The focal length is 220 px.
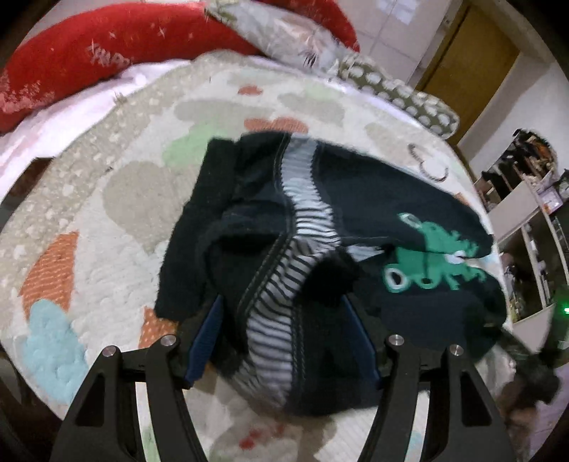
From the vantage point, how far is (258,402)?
0.380 ft

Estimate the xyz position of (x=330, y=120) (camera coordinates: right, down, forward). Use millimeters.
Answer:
(81, -199, 326)

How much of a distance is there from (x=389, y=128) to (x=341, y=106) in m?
0.11

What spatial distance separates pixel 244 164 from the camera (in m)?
0.19

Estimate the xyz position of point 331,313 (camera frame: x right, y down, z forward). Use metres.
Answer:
(0.036, 0.055, 0.152)

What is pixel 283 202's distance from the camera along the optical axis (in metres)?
0.19

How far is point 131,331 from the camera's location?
0.12 metres

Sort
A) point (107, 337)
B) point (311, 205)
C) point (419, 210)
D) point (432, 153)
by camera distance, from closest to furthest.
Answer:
point (107, 337)
point (311, 205)
point (419, 210)
point (432, 153)

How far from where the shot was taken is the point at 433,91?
5.587ft

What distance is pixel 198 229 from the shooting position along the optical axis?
0.480ft

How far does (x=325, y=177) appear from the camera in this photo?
234 mm

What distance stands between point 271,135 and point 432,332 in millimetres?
255

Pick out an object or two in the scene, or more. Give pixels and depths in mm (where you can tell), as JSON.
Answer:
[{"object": "striped grey-and-white waistband", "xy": [285, 270], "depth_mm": 133}, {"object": "patterned bedspread", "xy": [89, 220]}, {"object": "dotted olive pillow", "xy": [402, 96], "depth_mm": 470}, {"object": "dark navy pants", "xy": [356, 199], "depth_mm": 224}]

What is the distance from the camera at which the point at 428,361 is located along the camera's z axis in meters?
0.06

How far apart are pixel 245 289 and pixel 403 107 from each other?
681mm

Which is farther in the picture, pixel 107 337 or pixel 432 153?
pixel 432 153

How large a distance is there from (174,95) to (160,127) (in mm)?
105

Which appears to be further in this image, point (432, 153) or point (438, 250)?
point (432, 153)
